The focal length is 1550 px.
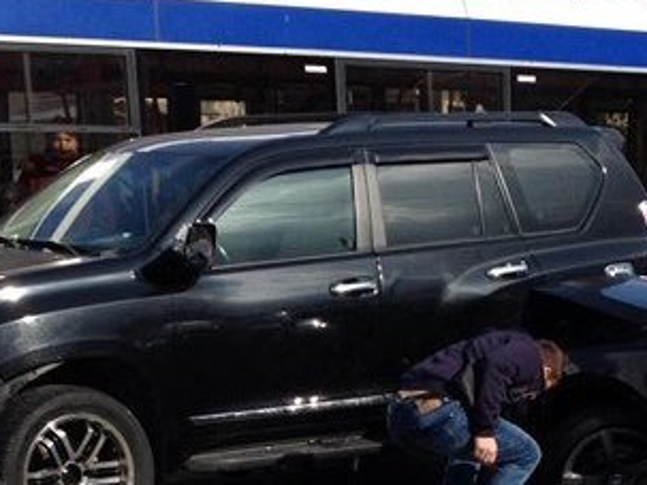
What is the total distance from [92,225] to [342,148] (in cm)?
132

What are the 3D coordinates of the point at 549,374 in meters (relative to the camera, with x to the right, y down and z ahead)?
(0.97, 0.57, 6.65)

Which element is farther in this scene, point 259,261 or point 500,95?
point 500,95

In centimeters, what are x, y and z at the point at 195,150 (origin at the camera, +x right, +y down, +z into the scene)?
(-65, -47, 797)

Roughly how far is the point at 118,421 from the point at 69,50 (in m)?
3.89

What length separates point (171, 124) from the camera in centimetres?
1072

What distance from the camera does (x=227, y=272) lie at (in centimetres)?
739

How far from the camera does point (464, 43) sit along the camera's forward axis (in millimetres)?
12335

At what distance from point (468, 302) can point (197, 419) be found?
1560 millimetres

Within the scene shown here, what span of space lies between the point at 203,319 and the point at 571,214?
7.49 feet

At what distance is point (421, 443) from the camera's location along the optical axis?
22.0ft

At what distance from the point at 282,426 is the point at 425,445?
0.97 metres

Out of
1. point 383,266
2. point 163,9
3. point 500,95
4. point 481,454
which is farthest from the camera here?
point 500,95

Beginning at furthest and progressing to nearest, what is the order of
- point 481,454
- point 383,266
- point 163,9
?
point 163,9 → point 383,266 → point 481,454

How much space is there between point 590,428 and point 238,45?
483cm

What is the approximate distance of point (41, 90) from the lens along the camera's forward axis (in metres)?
10.1

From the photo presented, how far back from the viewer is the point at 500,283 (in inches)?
314

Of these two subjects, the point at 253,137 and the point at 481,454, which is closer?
the point at 481,454

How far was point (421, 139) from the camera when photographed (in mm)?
8182

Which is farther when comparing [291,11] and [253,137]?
[291,11]

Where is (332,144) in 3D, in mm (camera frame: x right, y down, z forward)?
(44, -500, 7939)

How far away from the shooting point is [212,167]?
769cm

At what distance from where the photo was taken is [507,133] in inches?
334
